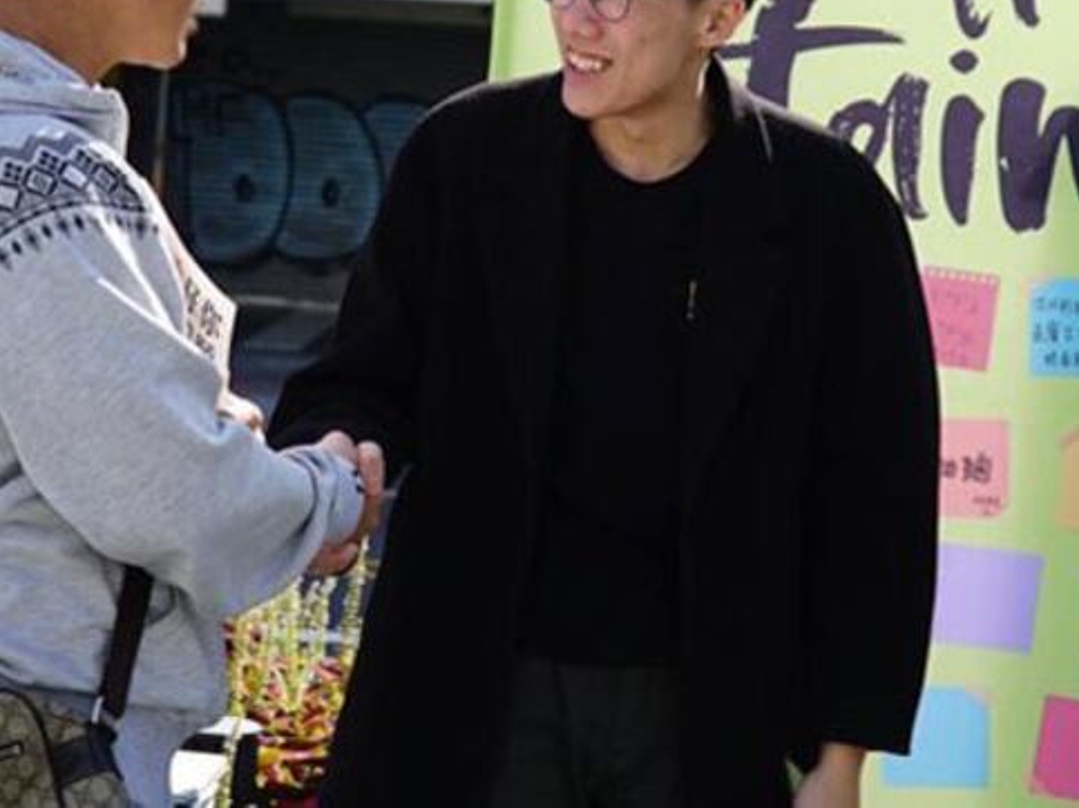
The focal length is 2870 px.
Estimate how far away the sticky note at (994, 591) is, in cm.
403.1
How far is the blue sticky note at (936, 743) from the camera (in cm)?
402.3
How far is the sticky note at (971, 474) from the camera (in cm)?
403.5
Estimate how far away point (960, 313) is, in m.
4.035
